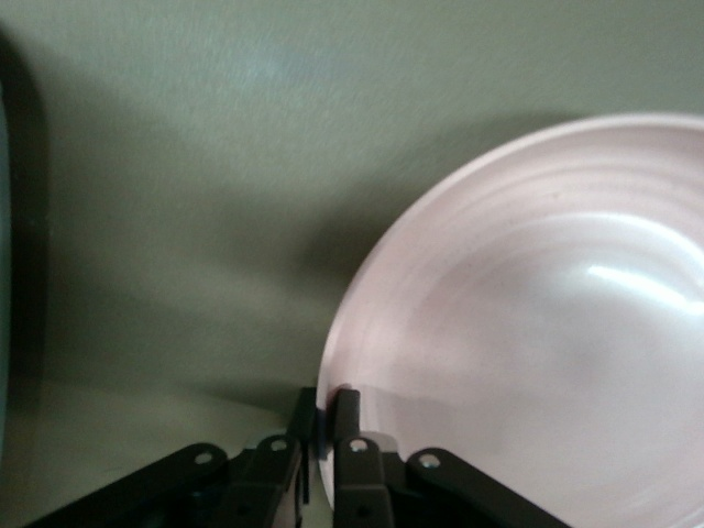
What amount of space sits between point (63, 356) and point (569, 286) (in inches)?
7.73

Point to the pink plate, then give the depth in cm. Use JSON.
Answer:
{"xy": [528, 329], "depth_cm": 16.3}

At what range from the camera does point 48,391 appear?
170 millimetres

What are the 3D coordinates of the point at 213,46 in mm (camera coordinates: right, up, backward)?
(-47, 74, -140)

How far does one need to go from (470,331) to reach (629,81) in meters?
0.101

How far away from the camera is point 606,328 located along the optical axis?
0.530 ft

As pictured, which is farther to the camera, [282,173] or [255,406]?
[255,406]

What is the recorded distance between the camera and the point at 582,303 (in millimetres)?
159

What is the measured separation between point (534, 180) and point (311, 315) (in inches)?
3.63

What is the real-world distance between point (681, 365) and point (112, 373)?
22.1 centimetres

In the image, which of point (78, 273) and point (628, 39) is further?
point (78, 273)

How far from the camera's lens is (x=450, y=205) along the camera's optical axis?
0.147m

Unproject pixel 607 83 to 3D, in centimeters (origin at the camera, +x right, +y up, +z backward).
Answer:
(8.4, 6.2, -14.1)

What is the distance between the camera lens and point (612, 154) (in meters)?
0.139

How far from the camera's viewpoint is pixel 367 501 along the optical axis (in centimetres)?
9.2

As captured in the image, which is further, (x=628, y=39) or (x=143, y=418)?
(x=143, y=418)

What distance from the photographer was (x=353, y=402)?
0.488 feet

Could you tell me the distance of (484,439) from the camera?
0.172 m
